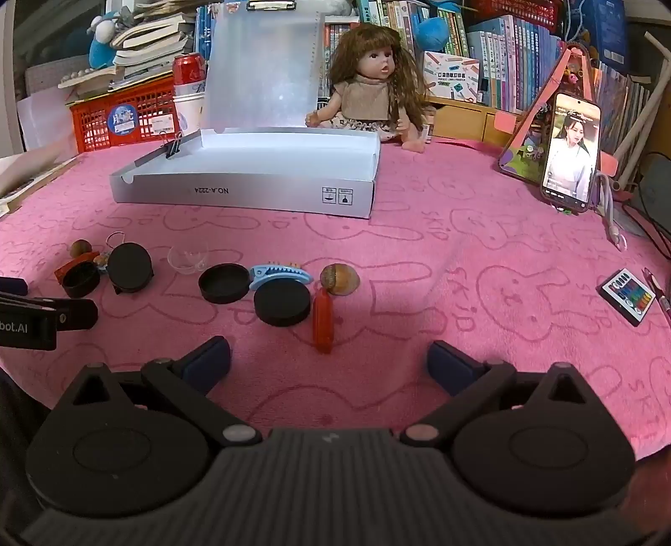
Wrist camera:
What is the distance between the camera and the spot at pixel (420, 386)?

148 mm

Which of these two is further from the camera: the black disc at (283, 307), the doll at (371, 92)?

the doll

What's the depth of the spot at pixel (390, 95) in this frame?

488 mm

Depth-wise, the nut at (340, 279) or the phone at (571, 151): which comes first?

the nut

Estimate, in the real 3D scene, the distance from the blue hair clip at (281, 273) to the nut at (340, 279).

37 mm

What's the depth of the red stick at (323, 322) in this frame?

170 mm

